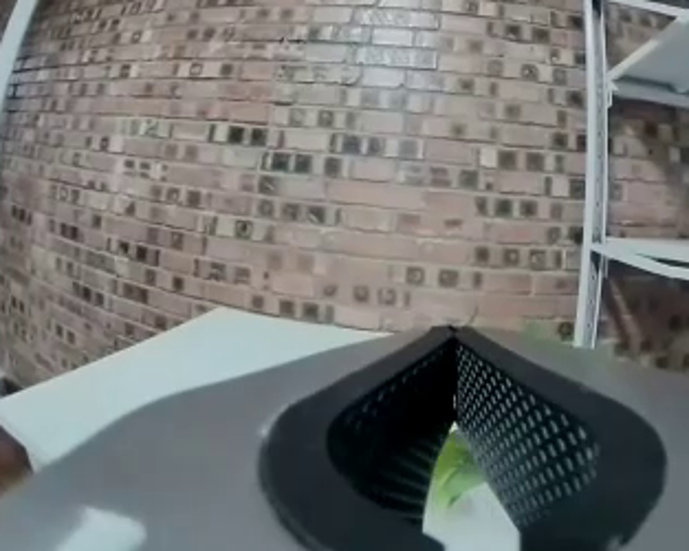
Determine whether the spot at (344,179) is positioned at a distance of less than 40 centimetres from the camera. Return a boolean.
false
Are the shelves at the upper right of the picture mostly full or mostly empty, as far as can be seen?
Mostly empty
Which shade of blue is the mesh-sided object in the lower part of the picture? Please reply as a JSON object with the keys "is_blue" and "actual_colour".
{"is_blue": false, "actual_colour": "black"}
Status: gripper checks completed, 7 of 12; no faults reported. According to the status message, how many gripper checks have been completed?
Seven gripper checks have been completed.
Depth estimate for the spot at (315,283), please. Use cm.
87.0 centimetres
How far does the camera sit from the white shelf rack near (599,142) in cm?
57.1 centimetres
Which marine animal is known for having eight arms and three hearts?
The octopus
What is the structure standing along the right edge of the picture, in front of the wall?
A white shelving unit
